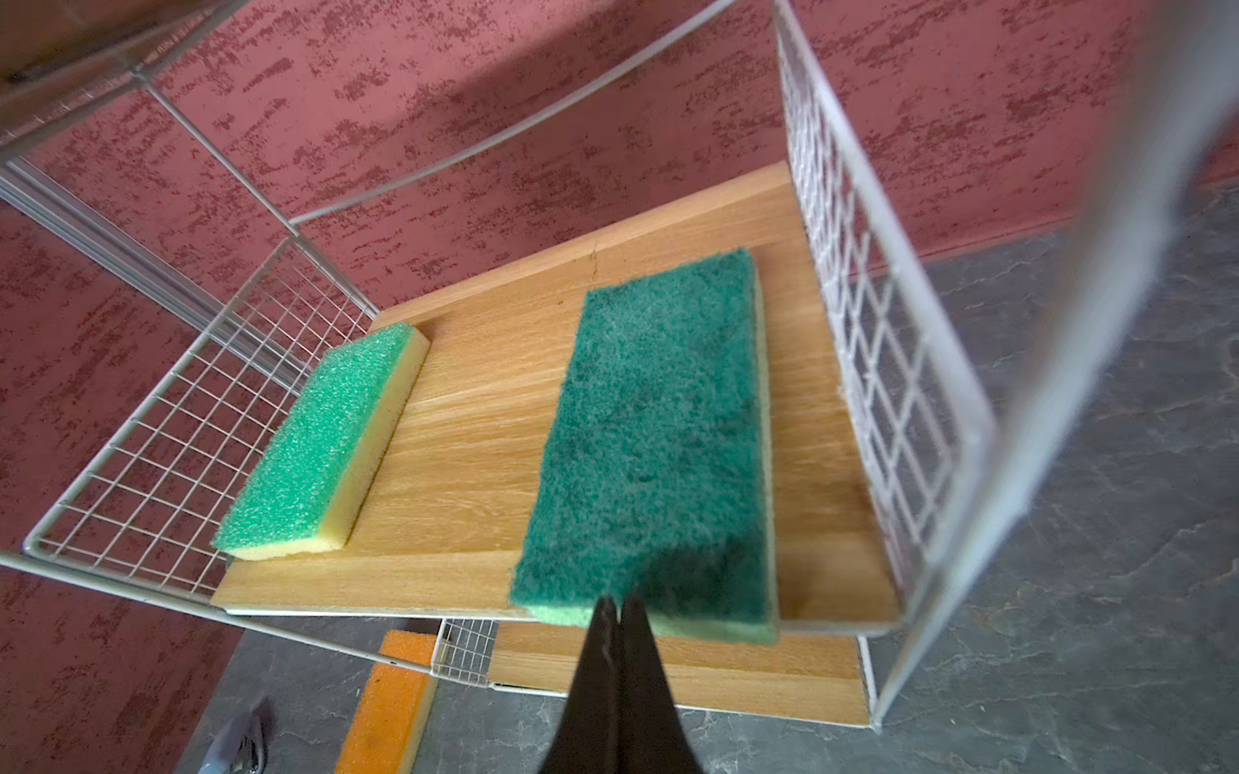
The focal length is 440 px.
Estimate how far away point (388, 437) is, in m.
0.22
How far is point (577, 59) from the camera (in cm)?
35.6
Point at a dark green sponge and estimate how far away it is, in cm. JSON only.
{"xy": [651, 511], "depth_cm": 11.3}
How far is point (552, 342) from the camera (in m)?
0.21
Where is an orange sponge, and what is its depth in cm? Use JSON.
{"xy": [389, 721], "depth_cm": 38.3}
